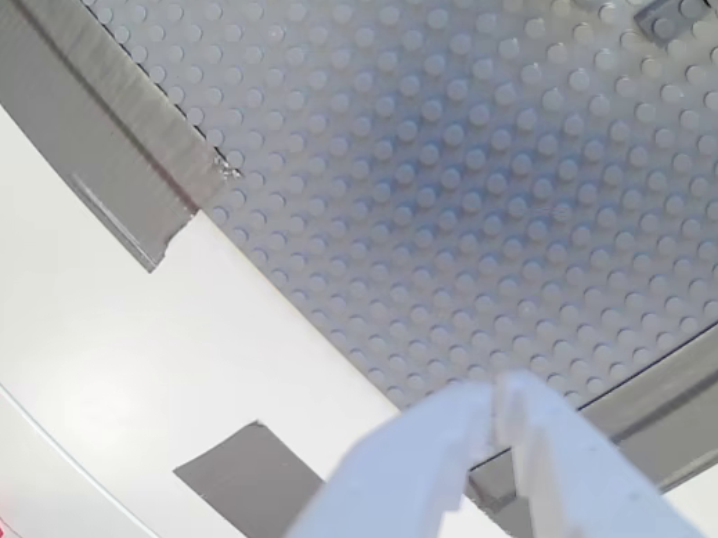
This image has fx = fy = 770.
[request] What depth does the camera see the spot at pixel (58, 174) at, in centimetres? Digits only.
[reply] 21.5
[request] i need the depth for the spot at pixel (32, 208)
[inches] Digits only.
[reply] 8.8
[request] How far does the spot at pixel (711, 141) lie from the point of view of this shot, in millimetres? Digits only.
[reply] 166
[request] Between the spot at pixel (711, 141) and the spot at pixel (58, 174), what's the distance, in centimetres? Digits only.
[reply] 18.7
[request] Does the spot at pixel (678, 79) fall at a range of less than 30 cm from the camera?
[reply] yes
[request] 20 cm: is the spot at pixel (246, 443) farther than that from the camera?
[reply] yes
